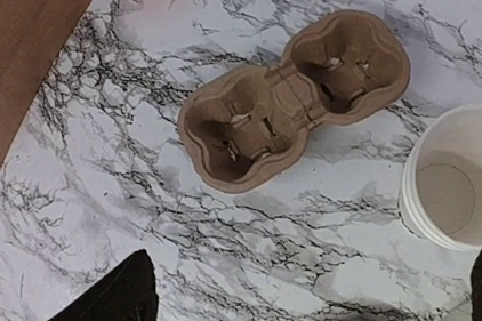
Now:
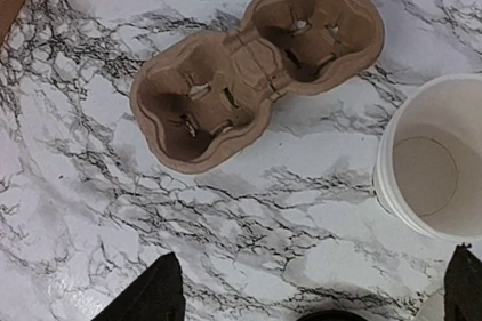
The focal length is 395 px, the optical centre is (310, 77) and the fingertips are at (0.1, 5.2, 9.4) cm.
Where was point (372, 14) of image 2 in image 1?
[400, 52]
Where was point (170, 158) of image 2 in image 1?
[214, 178]
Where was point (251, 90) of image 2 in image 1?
[289, 120]
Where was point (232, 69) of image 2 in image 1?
[272, 100]
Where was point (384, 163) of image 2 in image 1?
[408, 185]
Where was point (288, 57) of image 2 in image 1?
[323, 91]
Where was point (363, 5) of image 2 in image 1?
[391, 43]
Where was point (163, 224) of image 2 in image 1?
[203, 240]
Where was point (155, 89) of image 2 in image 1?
[201, 116]
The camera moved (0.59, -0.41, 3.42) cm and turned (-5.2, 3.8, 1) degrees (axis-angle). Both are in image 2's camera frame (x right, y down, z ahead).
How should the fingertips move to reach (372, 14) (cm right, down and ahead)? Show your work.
In image 1: (400, 52)
Lens distortion: small
Without the rotation = (400, 52) rotated by (5.2, -3.8, -1) degrees = (373, 15)
Shift in x = 373 − 372 = 1 px, too small to triangulate
Depth ≈ 32.3 cm
Right of the camera ≈ 5.2 cm
Down from the camera ≈ -5.3 cm
From the fingertips = (right, down, depth) − fingertips = (5.2, -5.3, 32.3) − (0.1, 5.2, 9.4) = (5.1, -10.5, 22.9) cm
If I closed now, would that point be between the fingertips? no
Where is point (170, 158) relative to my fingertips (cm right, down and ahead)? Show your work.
In image 1: (214, 178)
Lens distortion: too large to triangulate
Depth ≈ 28.1 cm
Right of the camera ≈ -10.5 cm
Down from the camera ≈ 6.1 cm
From the fingertips = (right, down, depth) − fingertips = (-10.5, 6.1, 28.1) − (0.1, 5.2, 9.4) = (-10.6, 0.9, 18.7) cm
If I closed now, would that point be between the fingertips? no
